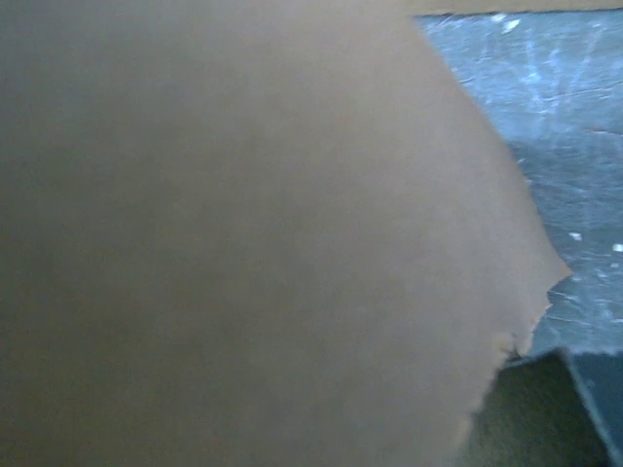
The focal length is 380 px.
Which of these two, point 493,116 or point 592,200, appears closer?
point 592,200

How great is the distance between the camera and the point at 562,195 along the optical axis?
0.146 m

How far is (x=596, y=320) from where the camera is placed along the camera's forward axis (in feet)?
0.445

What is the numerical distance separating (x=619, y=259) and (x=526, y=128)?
0.061 meters

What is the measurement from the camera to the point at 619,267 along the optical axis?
133 mm

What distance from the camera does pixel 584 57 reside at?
0.147 metres

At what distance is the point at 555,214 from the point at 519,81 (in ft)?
0.195

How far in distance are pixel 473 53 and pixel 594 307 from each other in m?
0.120

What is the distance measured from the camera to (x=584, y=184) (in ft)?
0.467

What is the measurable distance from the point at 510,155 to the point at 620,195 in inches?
1.61

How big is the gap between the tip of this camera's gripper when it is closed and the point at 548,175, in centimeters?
10.4

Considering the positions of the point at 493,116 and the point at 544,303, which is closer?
the point at 544,303

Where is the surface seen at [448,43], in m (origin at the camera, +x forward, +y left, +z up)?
(0.182, -0.066, 0.093)

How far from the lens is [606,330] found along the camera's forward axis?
0.133 m

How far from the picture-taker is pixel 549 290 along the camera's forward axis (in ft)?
0.478

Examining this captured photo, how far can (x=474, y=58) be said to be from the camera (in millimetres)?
173

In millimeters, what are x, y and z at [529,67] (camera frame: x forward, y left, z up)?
(159, -92, 71)

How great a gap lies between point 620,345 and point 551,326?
21 millimetres

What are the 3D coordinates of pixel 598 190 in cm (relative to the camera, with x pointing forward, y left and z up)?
(13.9, -10.6, 1.7)

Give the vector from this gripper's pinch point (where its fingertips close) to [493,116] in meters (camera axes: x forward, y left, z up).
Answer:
(0.016, -0.082, 0.069)

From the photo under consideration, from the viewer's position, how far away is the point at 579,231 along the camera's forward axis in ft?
0.465

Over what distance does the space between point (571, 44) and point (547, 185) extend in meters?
0.057
